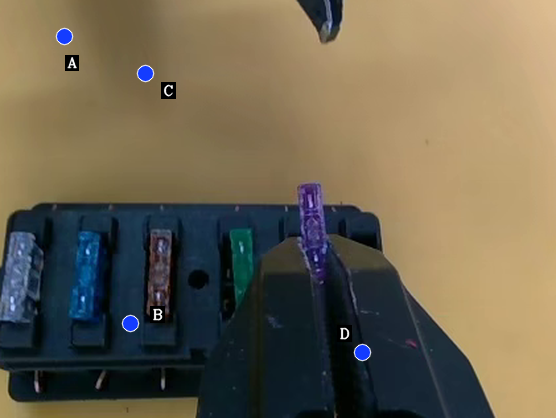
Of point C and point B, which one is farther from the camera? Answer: Point C
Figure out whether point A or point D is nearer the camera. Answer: Point D
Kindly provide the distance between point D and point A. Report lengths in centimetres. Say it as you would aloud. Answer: Fifteen centimetres
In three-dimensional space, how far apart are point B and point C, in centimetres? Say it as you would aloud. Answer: Eight centimetres
